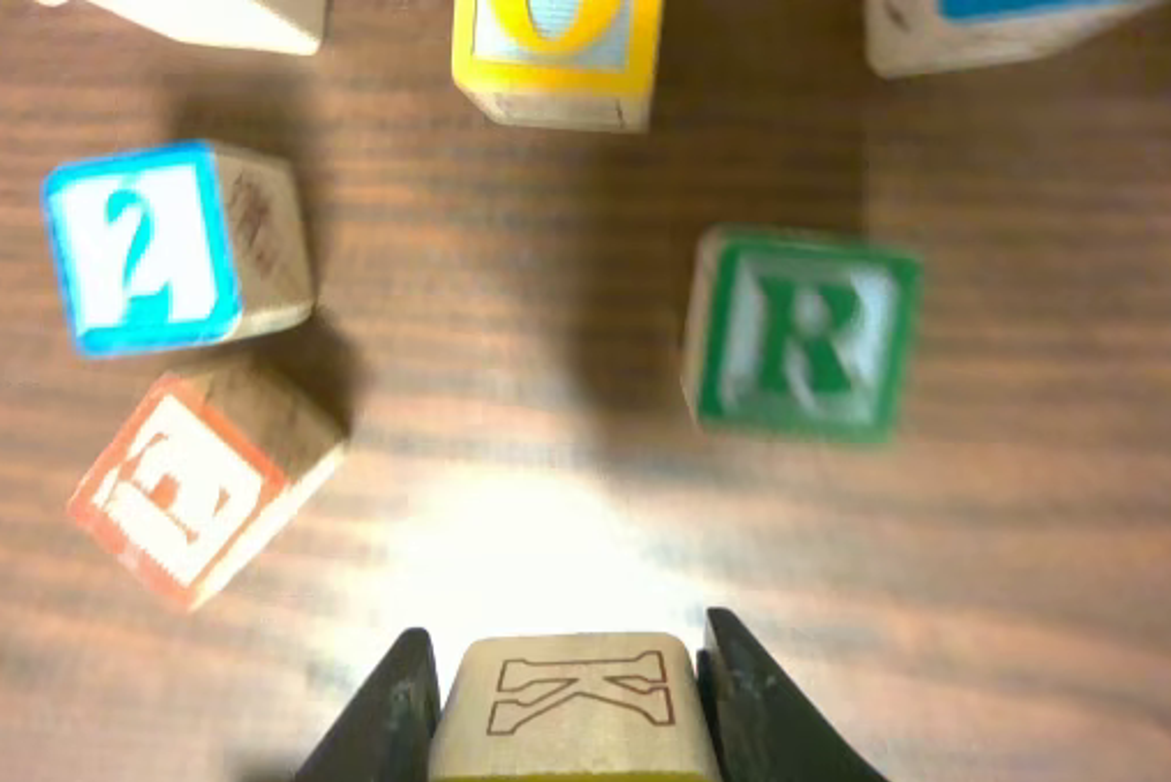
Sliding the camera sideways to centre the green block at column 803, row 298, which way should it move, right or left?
right
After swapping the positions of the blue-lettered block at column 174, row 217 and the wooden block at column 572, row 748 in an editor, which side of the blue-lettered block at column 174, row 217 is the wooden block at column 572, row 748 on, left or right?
left
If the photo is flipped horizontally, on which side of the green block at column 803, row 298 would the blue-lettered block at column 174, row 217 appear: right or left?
right
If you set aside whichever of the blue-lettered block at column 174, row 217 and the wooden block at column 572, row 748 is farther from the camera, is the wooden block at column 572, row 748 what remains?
yes
